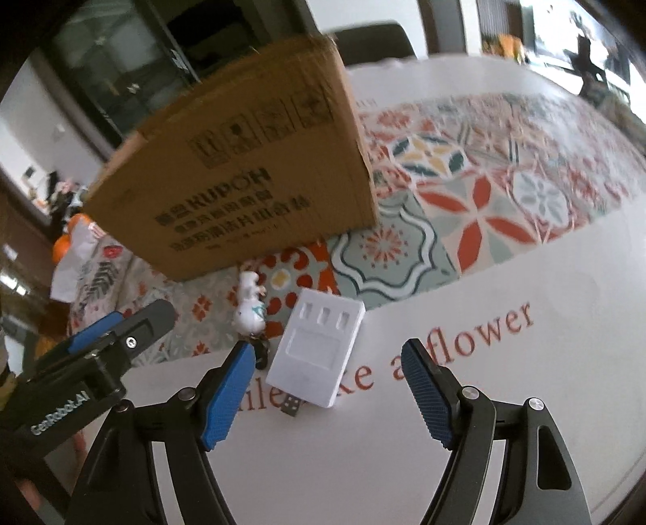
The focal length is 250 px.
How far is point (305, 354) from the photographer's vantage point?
6.24 inches

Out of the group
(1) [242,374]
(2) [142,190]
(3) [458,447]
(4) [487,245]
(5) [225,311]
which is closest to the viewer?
(3) [458,447]

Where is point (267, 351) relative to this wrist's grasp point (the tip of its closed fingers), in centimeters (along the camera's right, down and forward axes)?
(-4.5, 1.8, 4.7)

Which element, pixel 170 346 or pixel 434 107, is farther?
pixel 434 107

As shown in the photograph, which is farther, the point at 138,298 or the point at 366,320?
the point at 138,298

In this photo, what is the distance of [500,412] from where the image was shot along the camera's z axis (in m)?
0.062

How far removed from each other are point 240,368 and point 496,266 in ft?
0.610

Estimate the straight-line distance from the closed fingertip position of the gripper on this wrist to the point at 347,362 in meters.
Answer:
0.043

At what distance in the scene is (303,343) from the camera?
162 millimetres

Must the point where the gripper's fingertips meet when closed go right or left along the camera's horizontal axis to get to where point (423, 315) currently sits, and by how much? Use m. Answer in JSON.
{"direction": "right", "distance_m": 0.066}

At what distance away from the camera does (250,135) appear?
4.73 inches

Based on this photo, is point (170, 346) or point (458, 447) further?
point (170, 346)

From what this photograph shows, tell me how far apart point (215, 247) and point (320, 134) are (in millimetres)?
136

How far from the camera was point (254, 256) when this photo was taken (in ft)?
0.744

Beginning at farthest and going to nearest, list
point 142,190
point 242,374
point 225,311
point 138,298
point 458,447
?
point 138,298
point 225,311
point 142,190
point 242,374
point 458,447

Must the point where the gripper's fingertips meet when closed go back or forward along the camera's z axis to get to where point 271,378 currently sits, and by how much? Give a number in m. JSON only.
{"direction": "forward", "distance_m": 0.027}

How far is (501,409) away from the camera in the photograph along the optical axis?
2.48 inches

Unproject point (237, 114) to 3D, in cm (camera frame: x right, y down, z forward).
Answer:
(-4.8, -8.8, 10.6)

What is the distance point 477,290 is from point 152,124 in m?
0.372

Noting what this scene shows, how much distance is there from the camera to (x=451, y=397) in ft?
0.229

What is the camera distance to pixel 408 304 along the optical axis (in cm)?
17.0

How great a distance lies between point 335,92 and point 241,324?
0.165 m

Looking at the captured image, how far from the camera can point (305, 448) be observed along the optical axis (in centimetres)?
14.3

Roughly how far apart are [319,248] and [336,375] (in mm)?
111

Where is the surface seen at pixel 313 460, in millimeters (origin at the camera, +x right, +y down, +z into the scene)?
(-9, 124, 137)

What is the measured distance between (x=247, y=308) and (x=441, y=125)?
31.4cm

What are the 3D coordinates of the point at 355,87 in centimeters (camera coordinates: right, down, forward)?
(5.5, -37.3, 37.8)
